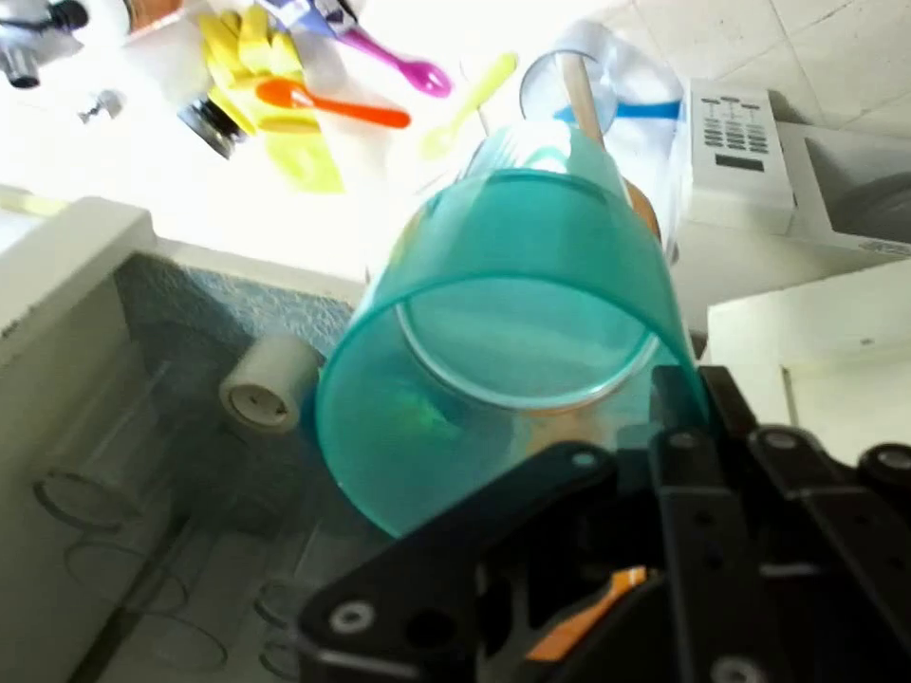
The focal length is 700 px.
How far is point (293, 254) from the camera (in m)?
0.918
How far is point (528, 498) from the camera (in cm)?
11.0
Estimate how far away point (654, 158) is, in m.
0.772
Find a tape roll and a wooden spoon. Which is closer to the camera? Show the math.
Tape roll: pixel (267, 387), depth ~ 48.0 cm
Wooden spoon: pixel (575, 74), depth ~ 63.4 cm
Comparison: 48.0 < 63.4
Answer: tape roll
